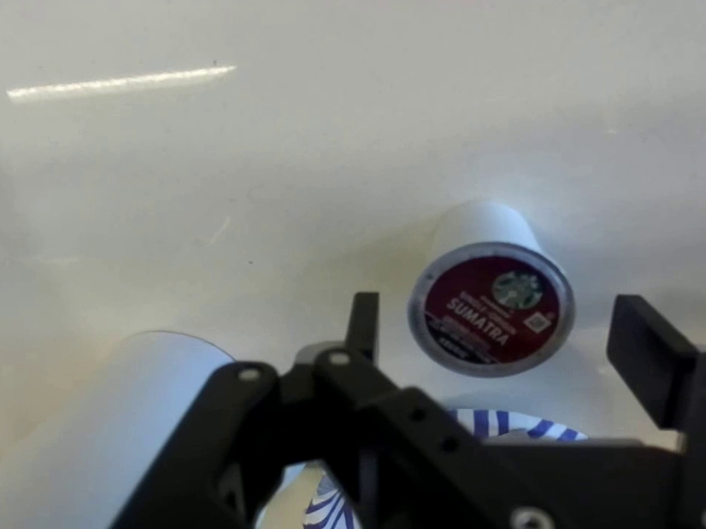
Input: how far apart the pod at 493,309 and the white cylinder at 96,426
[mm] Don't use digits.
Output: One hundred thirty-nine millimetres.
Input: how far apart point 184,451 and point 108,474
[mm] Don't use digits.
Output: Ninety-nine millimetres.
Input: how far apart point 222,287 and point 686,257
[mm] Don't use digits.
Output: One hundred seventy-nine millimetres.
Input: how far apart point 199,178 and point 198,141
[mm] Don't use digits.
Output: Fourteen millimetres.
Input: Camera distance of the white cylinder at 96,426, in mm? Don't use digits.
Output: One hundred ninety-one millimetres.
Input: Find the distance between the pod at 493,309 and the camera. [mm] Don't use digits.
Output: One hundred fifty-nine millimetres.
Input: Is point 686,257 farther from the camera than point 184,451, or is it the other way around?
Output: Point 686,257.
